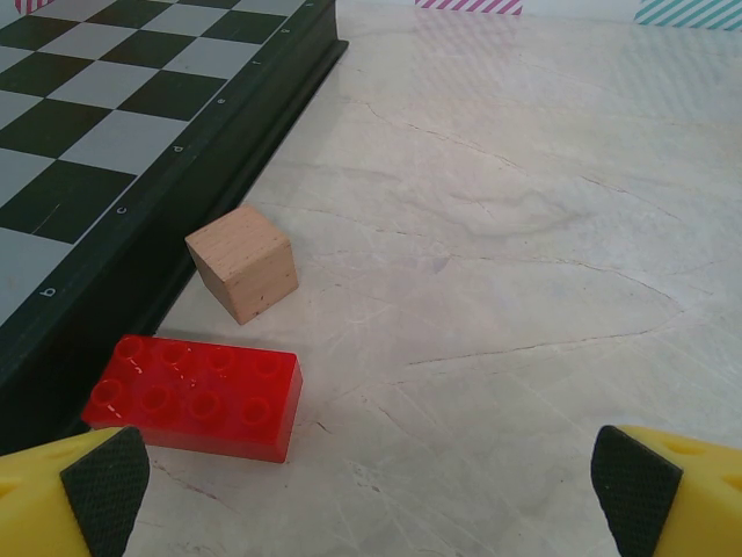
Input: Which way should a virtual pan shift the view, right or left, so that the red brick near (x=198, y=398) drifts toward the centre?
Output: left
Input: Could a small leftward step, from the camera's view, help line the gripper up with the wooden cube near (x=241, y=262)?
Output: yes
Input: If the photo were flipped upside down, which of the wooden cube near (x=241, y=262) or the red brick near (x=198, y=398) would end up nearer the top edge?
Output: the red brick
